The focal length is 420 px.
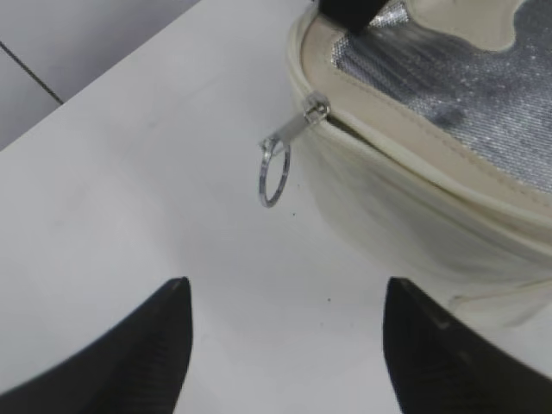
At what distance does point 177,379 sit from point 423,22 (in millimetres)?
164

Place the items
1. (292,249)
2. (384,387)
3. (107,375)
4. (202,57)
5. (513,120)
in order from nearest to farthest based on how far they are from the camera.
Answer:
(107,375) < (513,120) < (384,387) < (292,249) < (202,57)

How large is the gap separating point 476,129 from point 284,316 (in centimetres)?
16.9

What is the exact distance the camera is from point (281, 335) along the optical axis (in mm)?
266

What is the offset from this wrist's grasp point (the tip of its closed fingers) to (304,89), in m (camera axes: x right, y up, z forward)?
(0.008, 0.076, 0.048)

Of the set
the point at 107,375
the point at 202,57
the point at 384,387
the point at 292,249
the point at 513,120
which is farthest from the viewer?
the point at 202,57

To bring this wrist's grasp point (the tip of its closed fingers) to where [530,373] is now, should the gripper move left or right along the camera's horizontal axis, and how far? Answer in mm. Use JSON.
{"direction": "right", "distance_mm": 41}

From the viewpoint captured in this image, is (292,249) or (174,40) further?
(174,40)

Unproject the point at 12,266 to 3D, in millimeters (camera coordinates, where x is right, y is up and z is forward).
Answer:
(-205, -57, 333)

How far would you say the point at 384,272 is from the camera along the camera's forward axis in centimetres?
27.1

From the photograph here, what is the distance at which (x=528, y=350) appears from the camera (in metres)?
0.23

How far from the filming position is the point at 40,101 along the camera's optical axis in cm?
42.3

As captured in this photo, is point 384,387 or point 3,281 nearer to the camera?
point 384,387

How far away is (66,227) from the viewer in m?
0.34

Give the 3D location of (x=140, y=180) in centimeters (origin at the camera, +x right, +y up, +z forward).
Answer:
(-11.0, 1.0, 34.6)

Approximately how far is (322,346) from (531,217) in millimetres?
160

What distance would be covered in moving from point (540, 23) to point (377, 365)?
0.19 meters

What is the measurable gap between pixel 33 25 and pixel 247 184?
245 millimetres

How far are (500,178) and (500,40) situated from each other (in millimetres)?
68

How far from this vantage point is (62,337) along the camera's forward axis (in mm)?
296

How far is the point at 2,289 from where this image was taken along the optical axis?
325 mm

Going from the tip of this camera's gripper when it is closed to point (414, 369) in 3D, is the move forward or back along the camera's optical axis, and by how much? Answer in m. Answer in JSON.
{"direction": "back", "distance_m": 0.024}

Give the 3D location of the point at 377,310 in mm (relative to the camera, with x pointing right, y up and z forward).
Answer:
(62, -72, 261)

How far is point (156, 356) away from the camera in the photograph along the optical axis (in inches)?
3.65

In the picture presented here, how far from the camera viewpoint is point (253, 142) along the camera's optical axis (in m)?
0.34

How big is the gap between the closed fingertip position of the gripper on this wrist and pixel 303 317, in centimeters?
15.6

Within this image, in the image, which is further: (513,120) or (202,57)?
(202,57)
